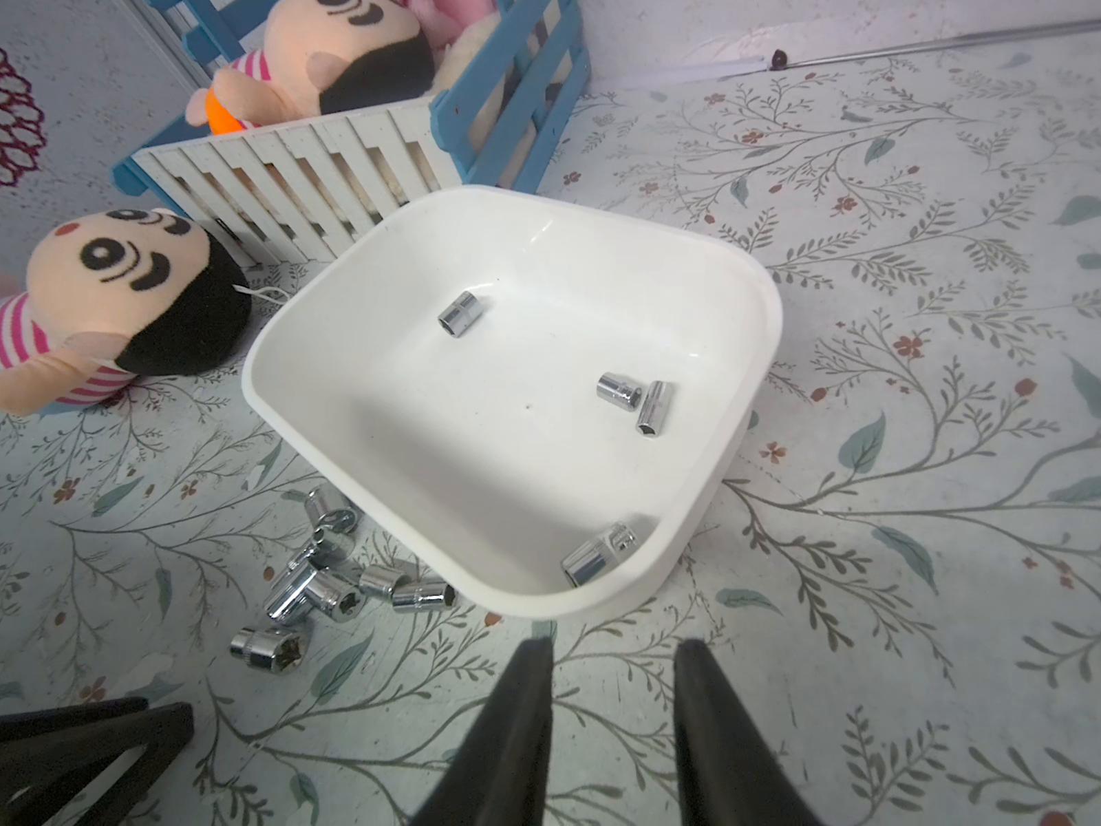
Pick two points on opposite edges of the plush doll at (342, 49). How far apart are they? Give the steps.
Real span ≈ 14.6 cm
Edges: (217, 73), (426, 34)
Apparent span = √((426 - 217)² + (73 - 34)²) = 213 px
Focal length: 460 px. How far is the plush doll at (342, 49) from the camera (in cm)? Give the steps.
Depth = focal length · real span / apparent span = 460 · 14.6 / 213 = 31.5 cm
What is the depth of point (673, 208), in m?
0.34
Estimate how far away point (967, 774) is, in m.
0.14
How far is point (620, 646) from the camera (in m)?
0.19
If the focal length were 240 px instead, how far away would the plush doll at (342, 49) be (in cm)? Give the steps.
Depth = focal length · real span / apparent span = 240 · 14.6 / 213 = 16.5 cm
